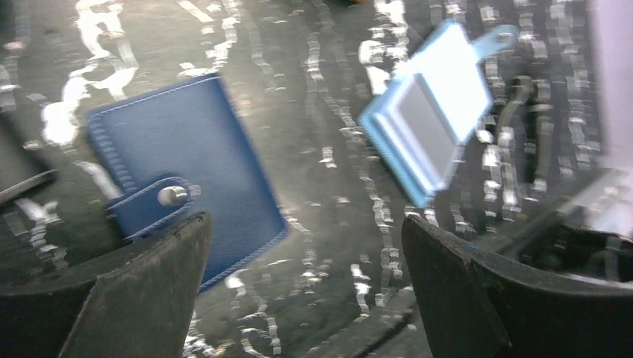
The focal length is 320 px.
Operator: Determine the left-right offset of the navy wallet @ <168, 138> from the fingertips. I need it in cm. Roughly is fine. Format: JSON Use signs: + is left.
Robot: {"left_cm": 7}
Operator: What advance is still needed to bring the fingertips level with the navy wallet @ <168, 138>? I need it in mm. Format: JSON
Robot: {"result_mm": 39}
